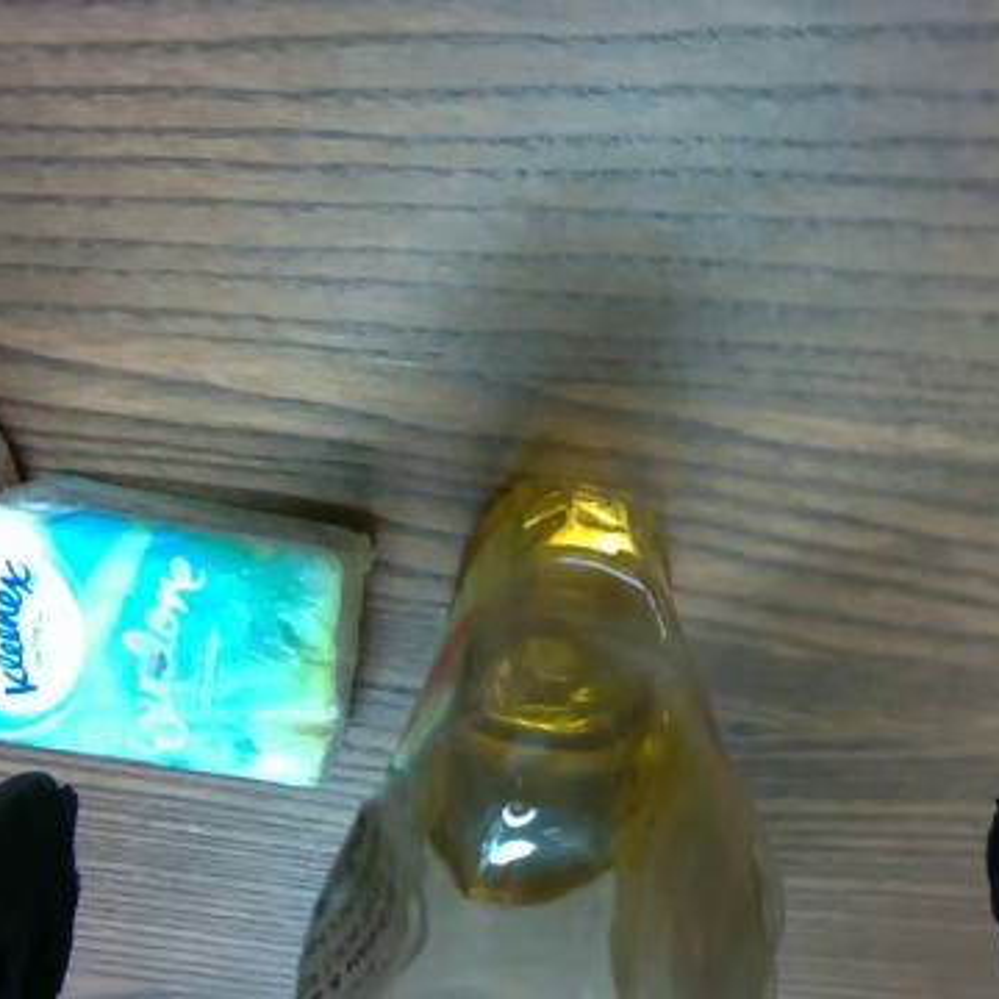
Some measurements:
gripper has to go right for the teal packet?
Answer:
No.
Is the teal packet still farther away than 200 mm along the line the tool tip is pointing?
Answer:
No.
